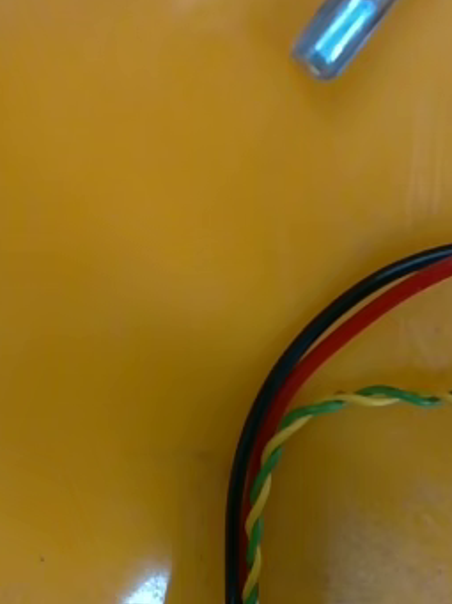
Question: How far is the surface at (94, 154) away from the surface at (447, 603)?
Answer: 7.3 centimetres.

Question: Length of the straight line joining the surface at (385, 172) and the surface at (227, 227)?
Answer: 1.8 centimetres.

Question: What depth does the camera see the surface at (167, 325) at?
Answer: 8.1 centimetres.

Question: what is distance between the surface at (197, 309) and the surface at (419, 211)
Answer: 2.7 centimetres.

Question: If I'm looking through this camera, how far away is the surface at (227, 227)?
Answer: 7.7 centimetres.

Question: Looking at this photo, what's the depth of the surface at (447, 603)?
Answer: 9.2 centimetres.

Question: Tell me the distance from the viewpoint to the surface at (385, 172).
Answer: 7.4 centimetres.

